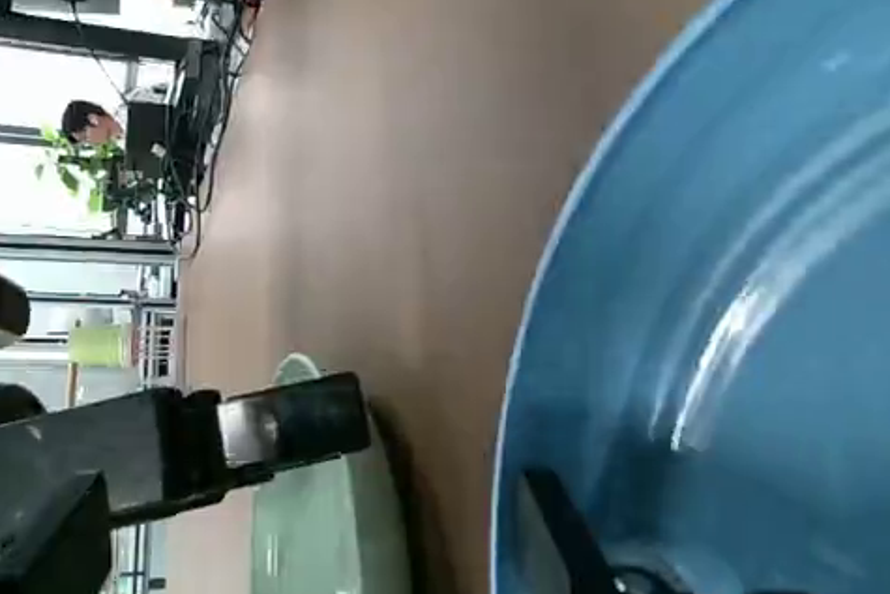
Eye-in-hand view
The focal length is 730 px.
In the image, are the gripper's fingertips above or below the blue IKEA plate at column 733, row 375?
Below
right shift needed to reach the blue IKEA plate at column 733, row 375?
Yep
